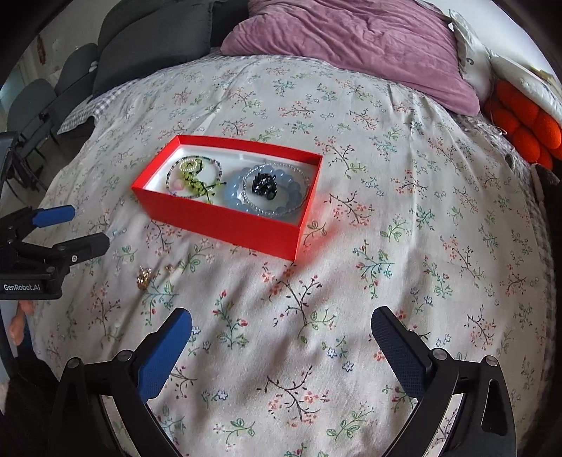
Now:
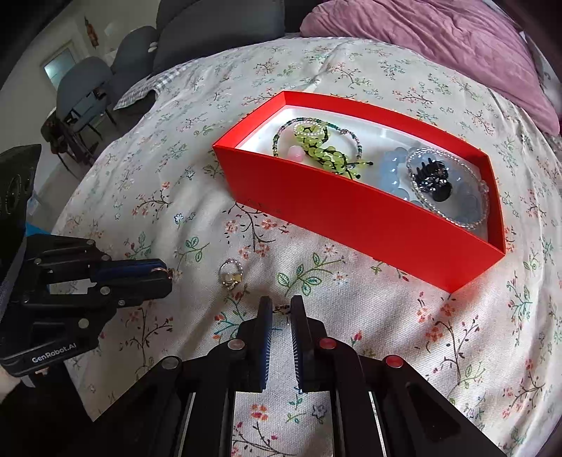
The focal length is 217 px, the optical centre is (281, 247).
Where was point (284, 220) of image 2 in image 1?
[179, 228]
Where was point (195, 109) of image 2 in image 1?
[125, 143]
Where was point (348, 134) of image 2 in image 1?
[215, 163]
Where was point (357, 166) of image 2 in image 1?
[215, 187]
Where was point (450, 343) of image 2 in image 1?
[290, 296]
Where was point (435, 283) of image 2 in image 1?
[278, 255]
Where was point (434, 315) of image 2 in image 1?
[277, 276]
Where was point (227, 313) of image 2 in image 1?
[149, 289]
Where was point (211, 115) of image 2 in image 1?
[136, 149]
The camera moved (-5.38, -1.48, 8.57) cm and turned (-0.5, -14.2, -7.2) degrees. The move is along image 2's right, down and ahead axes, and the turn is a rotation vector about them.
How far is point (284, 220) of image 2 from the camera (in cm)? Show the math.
Same point in image 1: (179, 228)
Lens distortion: too large to triangulate
Depth ≈ 15.4 cm
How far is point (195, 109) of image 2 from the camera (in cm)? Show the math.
Same point in image 1: (125, 143)
Lens distortion: too large to triangulate
Depth ≈ 27.7 cm
